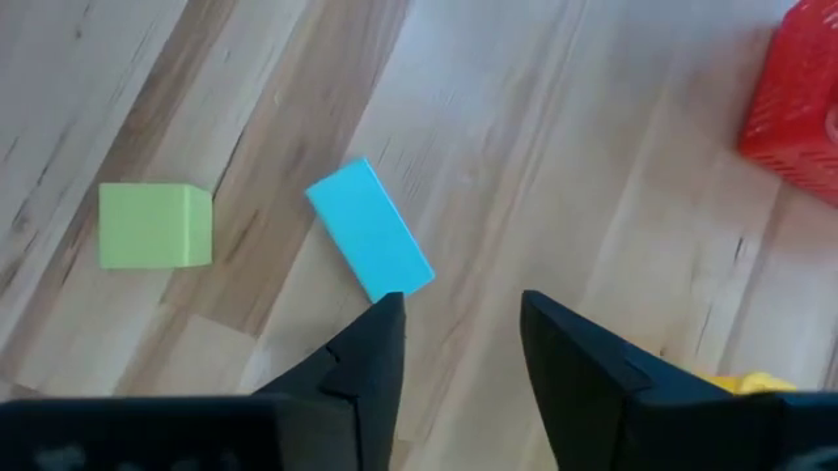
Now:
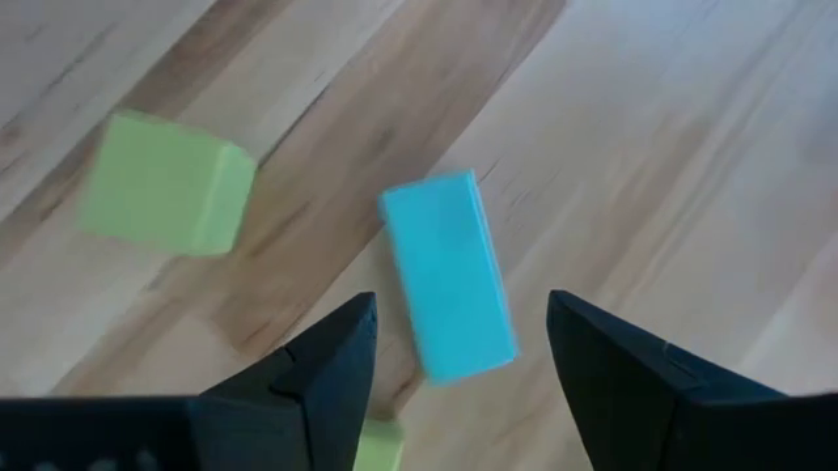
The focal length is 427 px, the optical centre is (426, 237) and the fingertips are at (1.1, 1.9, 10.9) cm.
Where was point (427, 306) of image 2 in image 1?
[360, 258]
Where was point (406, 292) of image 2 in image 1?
[343, 253]
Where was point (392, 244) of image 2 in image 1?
[323, 222]
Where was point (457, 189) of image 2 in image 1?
[361, 172]
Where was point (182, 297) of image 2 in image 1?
[186, 304]
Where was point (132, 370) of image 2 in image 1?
[167, 366]
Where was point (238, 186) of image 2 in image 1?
[203, 215]
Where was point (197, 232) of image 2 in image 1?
[184, 255]
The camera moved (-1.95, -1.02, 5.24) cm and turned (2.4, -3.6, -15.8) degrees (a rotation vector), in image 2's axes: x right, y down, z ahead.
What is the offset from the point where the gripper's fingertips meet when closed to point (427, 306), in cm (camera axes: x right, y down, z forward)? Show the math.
Same point in image 1: (360, 258)
Lens distortion: small
With the camera's turn undone = (360, 258) rotated by (-2.4, 3.6, 15.8) degrees = (381, 260)
Disparity in x = 381 − 427 = -46 px
Pixels from centre = 381 − 426 = -45 px
Depth = (focal length × move right − pixels from centre × move ahead) / disparity = (427 × (-1.95) − (-45) × 5.24) / (-46) = (-832.65 − (-235.8)) / (-46) = -596.85 / (-46) = 13.0 cm
Right of the camera = (x − centre x) × depth / focal length = (427 − 426) × 13.0 / 427 = 0.0 cm
Down from the camera = (y − centre y) × depth / focal length = (306 − 237) × 13.0 / 427 = 2.1 cm
Offset = (right, down, depth) − fingertips = (0.0, 2.1, 13.0) − (1.1, 1.9, 10.9) = (-1.1, 0.2, 2.1) cm
Is that point where the fingertips would close? no
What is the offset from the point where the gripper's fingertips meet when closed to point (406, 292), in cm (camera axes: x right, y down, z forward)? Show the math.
Same point in image 1: (343, 253)
Lens distortion: small
With the camera's turn undone = (343, 253) rotated by (-2.4, 3.6, 15.8) degrees = (366, 251)
Disparity in y = 251 − 292 = -41 px
Pixels from centre = 251 − 237 = 14 px
Depth = (focal length × move down − pixels from centre × move ahead) / disparity = (427 × (-1.02) − 14 × 5.24) / (-41) = (-435.54 − 73.36) / (-41) = -508.9 / (-41) = 12.4 cm
Right of the camera = (x − centre x) × depth / focal length = (406 − 426) × 12.4 / 427 = -0.6 cm
Down from the camera = (y − centre y) × depth / focal length = (292 − 237) × 12.4 / 427 = 1.6 cm
Offset = (right, down, depth) − fingertips = (-0.6, 1.6, 12.4) − (1.1, 1.9, 10.9) = (-1.7, -0.3, 1.5) cm
Is that point where the fingertips would close? maybe
